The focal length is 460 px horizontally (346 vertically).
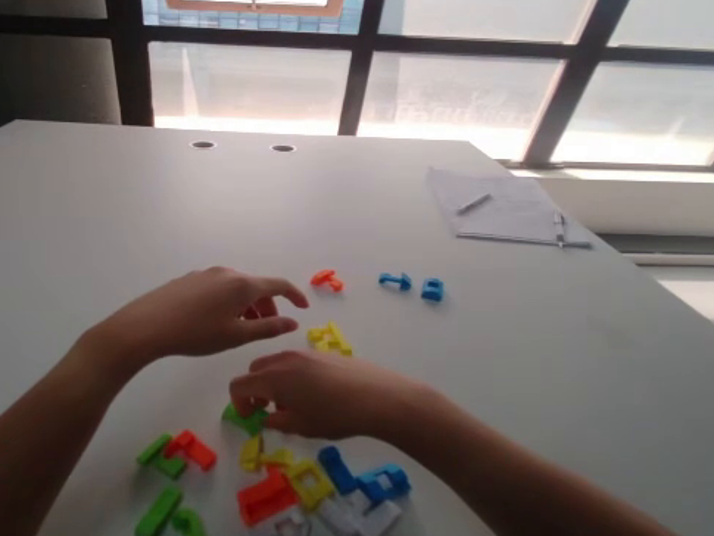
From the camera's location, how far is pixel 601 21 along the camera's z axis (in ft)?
5.028

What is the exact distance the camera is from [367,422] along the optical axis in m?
0.361

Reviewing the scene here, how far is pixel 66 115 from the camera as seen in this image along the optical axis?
147.8 centimetres

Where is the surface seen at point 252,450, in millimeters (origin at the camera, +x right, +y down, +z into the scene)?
(-88, 187, 416)

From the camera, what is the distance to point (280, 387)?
380 millimetres

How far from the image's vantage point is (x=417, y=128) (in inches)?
67.53

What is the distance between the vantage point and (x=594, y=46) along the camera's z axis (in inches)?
62.58

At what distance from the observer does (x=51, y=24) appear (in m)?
1.305

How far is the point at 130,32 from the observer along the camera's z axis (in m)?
1.261

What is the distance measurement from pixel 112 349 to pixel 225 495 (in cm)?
18.9

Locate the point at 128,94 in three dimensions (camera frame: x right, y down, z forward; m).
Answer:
(-0.829, -0.825, 1.435)

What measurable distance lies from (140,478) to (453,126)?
1.743 meters

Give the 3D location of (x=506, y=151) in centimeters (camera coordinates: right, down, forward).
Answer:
(60.4, -63.4, 192.2)

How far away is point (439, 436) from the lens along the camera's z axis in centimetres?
34.7
